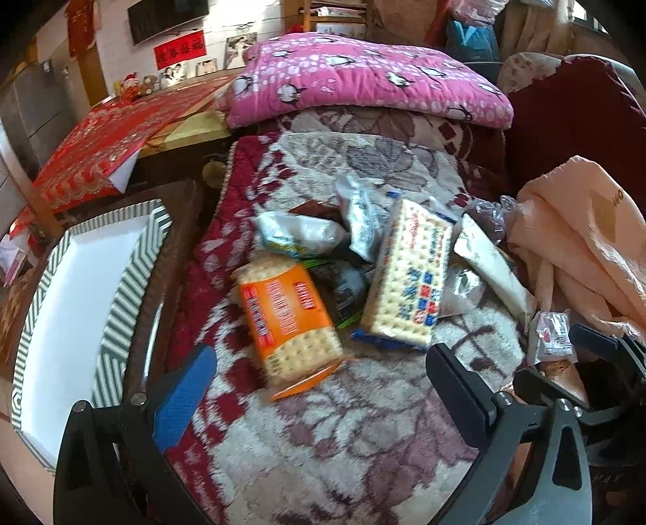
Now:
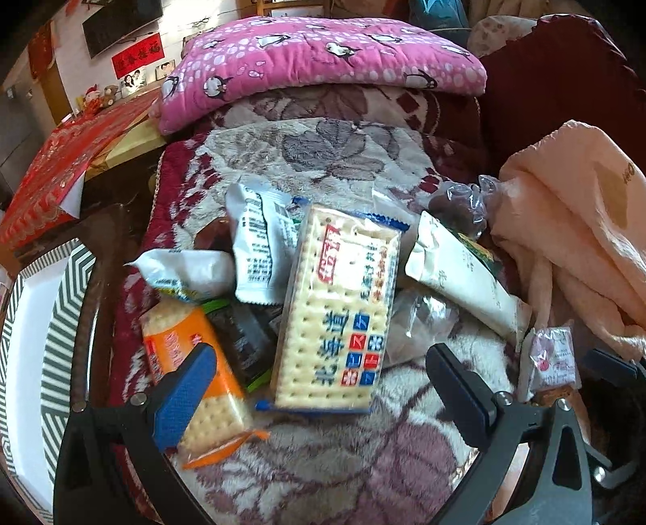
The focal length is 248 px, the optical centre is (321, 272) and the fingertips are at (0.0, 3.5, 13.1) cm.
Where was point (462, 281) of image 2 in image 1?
[489, 265]
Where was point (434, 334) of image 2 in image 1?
[469, 299]
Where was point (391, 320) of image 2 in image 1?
[445, 282]
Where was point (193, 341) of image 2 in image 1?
[297, 287]
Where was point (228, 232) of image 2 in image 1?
[335, 209]
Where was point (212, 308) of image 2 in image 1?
[311, 264]
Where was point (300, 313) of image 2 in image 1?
[394, 264]
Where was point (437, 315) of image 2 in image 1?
[472, 284]
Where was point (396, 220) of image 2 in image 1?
[448, 217]
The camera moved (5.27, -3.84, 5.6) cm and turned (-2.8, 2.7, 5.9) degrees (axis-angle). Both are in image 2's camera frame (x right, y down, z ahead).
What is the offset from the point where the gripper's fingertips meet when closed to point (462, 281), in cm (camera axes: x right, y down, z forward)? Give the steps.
In image 1: (489, 265)
Lens distortion: too large to triangulate
Depth by eye ≈ 14.0 cm
Right of the camera ≈ 8.9 cm
Down from the camera ≈ 0.6 cm
From the fingertips = (right, down, depth) - fingertips = (8.9, 0.6, 14.0) - (0.0, 3.5, 13.1) = (8.9, -2.9, 0.9) cm
Is that point where the fingertips would close? no
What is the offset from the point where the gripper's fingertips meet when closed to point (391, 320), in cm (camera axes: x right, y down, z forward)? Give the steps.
In image 1: (445, 282)
Lens distortion: small
With the camera's turn undone = (445, 282) rotated by (2.8, -2.7, -5.9) degrees = (431, 258)
Parallax in y = 258 - 320 = -62 px
Pixels from centre = 258 - 272 = -14 px
Depth = (focal length × move down - pixels from centre × move ahead) / parallax = (248 × (-3.84) - (-14) × 5.6) / (-62) = (-952.32 - (-78.4)) / (-62) = -873.92 / (-62) = 14.1 cm
Right of the camera ≈ 4.1 cm
Down from the camera ≈ 2.9 cm
From the fingertips = (right, down, depth) - fingertips = (4.1, 2.9, 14.1) - (0.0, 3.5, 13.1) = (4.1, -0.6, 1.0) cm
Is that point where the fingertips would close? maybe
